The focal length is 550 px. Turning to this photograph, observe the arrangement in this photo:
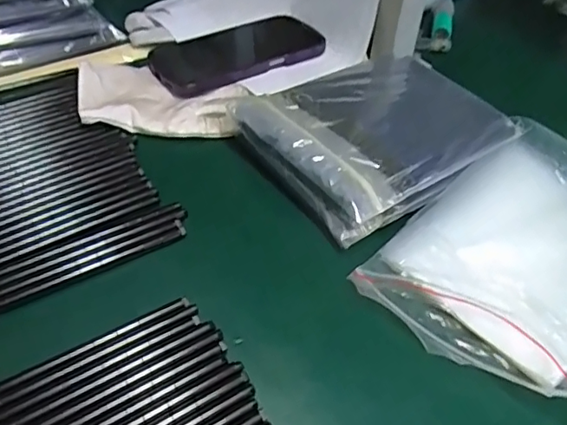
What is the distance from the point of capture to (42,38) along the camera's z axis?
1.732 ft

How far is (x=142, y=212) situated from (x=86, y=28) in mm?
251

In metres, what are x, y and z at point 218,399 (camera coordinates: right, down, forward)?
(-0.035, 0.102, 0.298)

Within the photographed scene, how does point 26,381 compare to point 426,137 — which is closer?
point 26,381

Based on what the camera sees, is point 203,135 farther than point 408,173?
Yes

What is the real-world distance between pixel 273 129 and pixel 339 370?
180 millimetres

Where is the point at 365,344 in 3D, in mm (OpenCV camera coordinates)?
(53, 86, 355)

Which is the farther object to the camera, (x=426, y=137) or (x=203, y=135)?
(x=203, y=135)

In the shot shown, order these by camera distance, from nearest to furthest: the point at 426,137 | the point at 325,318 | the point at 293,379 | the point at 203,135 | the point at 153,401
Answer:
the point at 153,401 → the point at 293,379 → the point at 325,318 → the point at 426,137 → the point at 203,135

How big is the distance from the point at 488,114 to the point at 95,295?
33.7 cm

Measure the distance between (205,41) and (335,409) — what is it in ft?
1.299

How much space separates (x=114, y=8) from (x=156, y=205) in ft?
1.396

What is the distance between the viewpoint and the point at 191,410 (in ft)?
0.961

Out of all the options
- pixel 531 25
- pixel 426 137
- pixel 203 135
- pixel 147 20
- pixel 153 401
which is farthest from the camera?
pixel 531 25

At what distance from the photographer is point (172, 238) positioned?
0.384 metres

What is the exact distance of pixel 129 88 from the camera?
1.642ft

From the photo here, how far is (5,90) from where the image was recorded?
50.0cm

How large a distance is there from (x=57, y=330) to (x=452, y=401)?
0.845 feet

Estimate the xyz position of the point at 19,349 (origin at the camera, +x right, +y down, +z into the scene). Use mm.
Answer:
(-172, 89, 357)

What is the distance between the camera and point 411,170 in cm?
39.2

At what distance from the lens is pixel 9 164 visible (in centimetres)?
43.9

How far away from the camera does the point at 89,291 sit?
36.6 cm

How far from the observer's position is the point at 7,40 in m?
0.511
